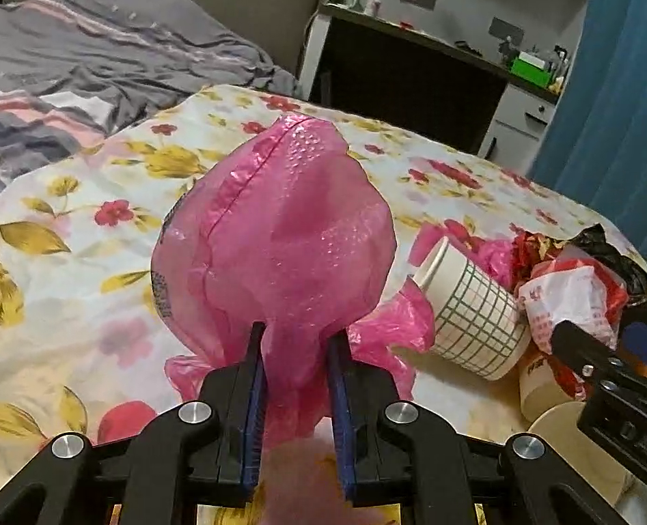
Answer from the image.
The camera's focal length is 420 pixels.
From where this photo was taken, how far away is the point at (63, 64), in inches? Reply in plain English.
The estimated depth of the point at (63, 64) from the camera is 33 inches.
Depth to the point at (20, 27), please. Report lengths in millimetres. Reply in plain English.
Measured from the camera, the point at (20, 27) is 1081 millimetres away.
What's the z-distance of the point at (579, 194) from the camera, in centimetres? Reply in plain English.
The point at (579, 194) appears at a camera distance of 106 centimetres.
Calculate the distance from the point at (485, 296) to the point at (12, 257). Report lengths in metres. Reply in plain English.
The direct distance between the point at (485, 296) and the point at (12, 257) works out to 0.29 metres.
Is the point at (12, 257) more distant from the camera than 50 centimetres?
No
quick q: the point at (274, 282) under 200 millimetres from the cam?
Yes
